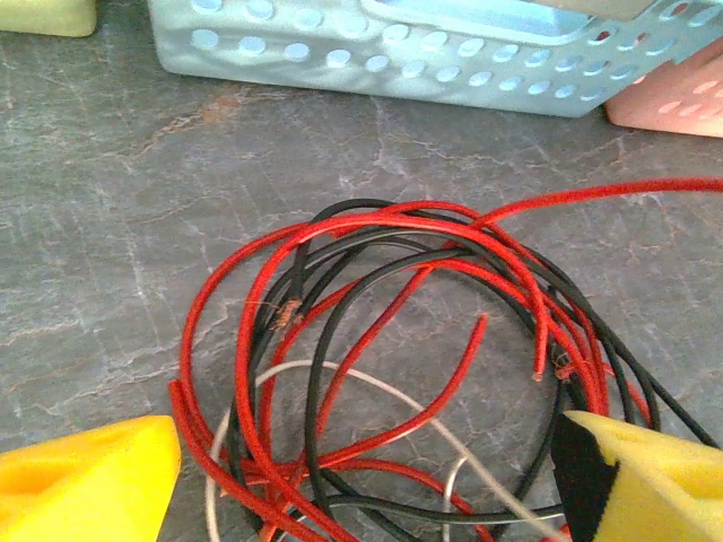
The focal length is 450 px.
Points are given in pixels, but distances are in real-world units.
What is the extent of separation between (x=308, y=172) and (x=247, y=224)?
0.102 ft

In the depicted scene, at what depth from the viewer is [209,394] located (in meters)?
0.134

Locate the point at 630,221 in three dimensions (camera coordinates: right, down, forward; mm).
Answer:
(134, -24, 214)

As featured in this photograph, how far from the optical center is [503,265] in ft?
0.517

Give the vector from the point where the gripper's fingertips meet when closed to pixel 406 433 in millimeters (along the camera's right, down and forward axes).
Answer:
(15, 18, 51)

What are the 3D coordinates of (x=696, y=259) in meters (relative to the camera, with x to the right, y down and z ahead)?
(0.173, -0.007, 0.223)

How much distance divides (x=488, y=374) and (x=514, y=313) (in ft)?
0.092

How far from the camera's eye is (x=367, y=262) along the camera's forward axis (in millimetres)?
162

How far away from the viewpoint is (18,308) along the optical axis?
4.86 inches

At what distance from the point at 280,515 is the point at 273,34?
139 millimetres

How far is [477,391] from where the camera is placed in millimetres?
163

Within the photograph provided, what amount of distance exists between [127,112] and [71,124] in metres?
0.017

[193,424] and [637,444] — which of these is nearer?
[637,444]

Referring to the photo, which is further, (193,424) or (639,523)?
(193,424)

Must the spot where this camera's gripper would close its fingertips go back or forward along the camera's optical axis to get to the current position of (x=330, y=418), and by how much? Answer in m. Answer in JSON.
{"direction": "forward", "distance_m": 0.050}

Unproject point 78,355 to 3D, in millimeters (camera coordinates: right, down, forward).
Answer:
(-79, 24, 125)

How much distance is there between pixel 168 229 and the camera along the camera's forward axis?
14.2cm

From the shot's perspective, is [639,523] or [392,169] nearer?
[639,523]

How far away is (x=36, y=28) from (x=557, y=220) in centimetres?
20.8

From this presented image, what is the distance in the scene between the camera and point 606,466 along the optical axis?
73 mm

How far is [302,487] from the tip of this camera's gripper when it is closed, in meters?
0.055

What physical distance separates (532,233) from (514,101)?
0.058 metres

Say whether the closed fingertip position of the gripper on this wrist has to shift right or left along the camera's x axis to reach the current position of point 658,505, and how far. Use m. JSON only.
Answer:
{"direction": "right", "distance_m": 0.040}

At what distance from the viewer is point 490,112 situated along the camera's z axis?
0.202 m

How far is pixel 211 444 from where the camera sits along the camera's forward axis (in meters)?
0.128

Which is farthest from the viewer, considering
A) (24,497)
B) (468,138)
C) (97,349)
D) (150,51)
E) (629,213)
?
(629,213)

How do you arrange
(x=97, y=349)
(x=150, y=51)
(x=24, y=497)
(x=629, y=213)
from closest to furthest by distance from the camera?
1. (x=24, y=497)
2. (x=97, y=349)
3. (x=150, y=51)
4. (x=629, y=213)
